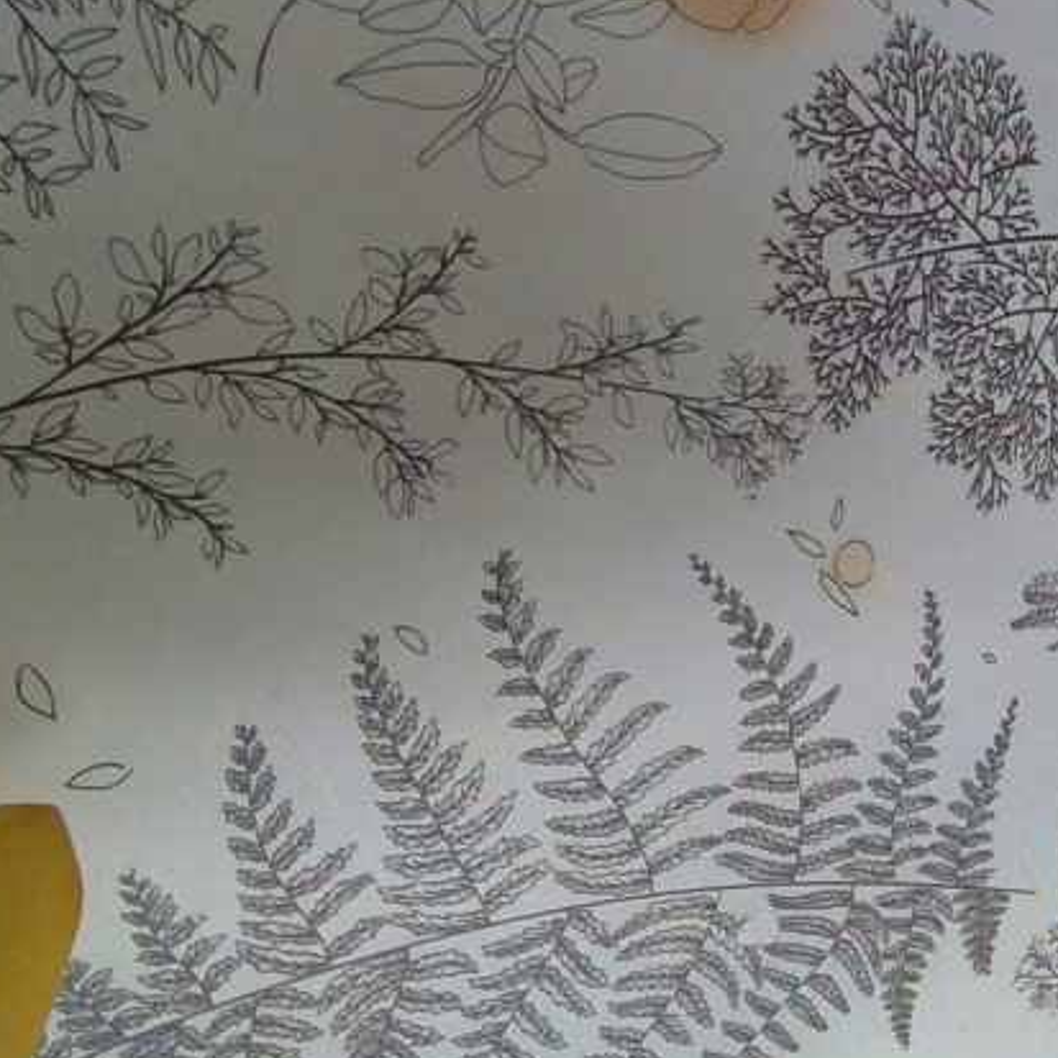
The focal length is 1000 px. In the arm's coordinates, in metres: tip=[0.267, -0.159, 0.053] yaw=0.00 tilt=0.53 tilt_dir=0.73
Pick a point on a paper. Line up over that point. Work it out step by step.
Paper: pixel (562, 416)
Spot straight below the gripper: (447, 718)
Error right in the image ≈ 0.016 m
Error up in the image ≈ 0.038 m
Image right, in the arm's axes = (cos(yaw), sin(yaw)) = (cos(0.00), sin(0.00)) = (1.000, 0.000)
Image up, in the arm's axes = (-sin(yaw), cos(yaw)) = (0.000, 1.000)
Move = error right × image right + error up × image up = 0.016 × (1.000, 0.000) + 0.038 × (0.000, 1.000) = (0.016, 0.038) m
Goal = tip + move = (0.267, -0.159) + (0.016, 0.038) = (0.283, -0.121) m
Distance to move = √(0.016² + 0.038²) = 0.041 m
Lined up before moving (within 0.02 m)? 0.041 ≥ 0.02, so no
